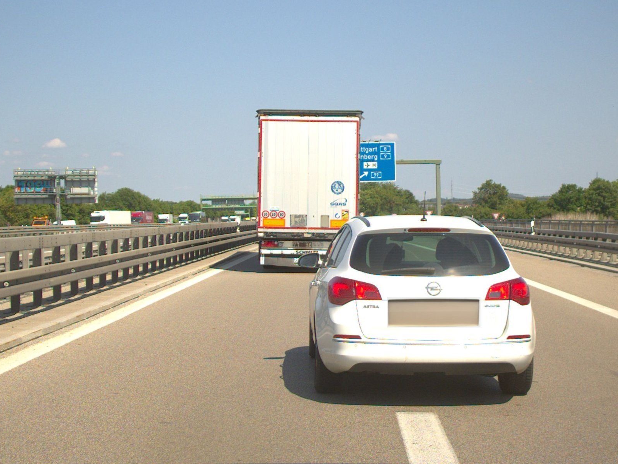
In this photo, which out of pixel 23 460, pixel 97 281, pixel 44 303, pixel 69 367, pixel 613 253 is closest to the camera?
pixel 23 460

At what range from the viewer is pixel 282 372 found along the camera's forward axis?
12.6m

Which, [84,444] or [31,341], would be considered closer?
[84,444]

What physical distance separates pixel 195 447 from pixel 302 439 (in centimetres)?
73

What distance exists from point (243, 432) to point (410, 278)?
1.58m

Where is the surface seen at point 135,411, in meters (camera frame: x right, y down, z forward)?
(-1.32, 1.35, 10.02)

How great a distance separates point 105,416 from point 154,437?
3.48ft

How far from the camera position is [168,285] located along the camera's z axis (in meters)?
25.7

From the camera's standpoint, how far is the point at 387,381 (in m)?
9.27

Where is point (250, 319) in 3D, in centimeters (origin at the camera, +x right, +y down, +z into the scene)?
(-81, 121, 1843)

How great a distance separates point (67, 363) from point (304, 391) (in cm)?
294

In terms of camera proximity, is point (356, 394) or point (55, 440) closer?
point (55, 440)

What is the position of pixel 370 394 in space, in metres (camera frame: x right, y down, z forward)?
(0.44, 1.14, 9.36)

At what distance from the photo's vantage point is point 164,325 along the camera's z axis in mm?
17474

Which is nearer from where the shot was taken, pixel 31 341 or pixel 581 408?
pixel 581 408

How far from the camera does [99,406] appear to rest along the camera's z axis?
10.4 meters

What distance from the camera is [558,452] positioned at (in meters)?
8.61

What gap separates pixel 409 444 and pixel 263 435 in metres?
0.99

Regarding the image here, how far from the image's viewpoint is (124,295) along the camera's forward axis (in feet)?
73.2

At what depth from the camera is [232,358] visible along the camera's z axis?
13723 mm

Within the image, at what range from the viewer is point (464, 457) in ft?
27.7

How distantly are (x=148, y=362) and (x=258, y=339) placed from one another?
2.63 metres

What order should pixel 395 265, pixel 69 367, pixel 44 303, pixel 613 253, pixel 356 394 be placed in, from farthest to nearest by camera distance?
pixel 613 253
pixel 44 303
pixel 69 367
pixel 356 394
pixel 395 265
